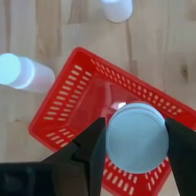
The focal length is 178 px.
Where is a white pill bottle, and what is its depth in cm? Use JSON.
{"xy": [137, 142], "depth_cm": 9.4}
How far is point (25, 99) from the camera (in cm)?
26.3
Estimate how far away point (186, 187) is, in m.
0.078
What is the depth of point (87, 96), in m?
0.248
